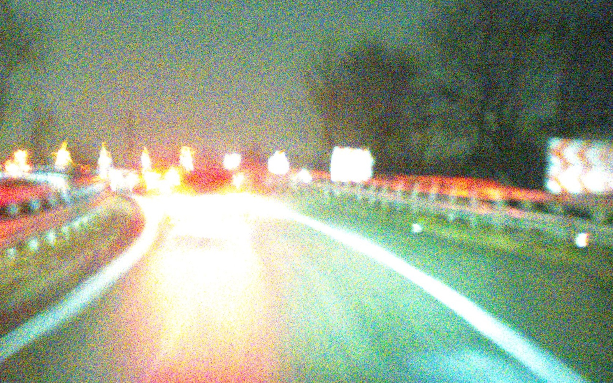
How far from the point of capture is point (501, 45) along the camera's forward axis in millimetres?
27815

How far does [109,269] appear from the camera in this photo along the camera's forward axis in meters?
9.86

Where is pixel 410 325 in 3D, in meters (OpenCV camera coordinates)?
(1.04, 1.27, 6.33)

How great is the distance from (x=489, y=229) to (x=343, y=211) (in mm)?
13061

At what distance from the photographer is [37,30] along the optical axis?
28.2 m

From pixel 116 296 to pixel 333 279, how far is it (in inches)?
119

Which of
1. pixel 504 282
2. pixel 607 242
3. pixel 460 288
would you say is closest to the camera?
pixel 460 288

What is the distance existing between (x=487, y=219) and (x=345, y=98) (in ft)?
46.5

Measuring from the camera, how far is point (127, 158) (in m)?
61.5

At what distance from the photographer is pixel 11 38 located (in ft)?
88.8

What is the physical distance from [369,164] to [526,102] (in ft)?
26.5

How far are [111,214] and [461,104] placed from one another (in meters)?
16.5

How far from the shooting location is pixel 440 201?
1769 cm

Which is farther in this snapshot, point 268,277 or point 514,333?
point 268,277

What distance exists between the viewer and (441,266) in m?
10.3

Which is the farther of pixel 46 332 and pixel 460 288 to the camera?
pixel 460 288

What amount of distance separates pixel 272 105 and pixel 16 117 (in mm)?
13019

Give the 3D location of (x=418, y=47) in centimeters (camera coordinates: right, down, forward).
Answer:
(549, -677, 3088)

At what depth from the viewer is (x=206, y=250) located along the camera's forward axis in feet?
40.9

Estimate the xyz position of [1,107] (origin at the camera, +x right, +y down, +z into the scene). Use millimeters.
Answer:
(-13930, -3650, 28362)

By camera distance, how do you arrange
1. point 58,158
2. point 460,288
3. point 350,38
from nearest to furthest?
1. point 460,288
2. point 350,38
3. point 58,158

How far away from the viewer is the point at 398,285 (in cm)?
843

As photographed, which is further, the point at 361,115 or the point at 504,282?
the point at 361,115
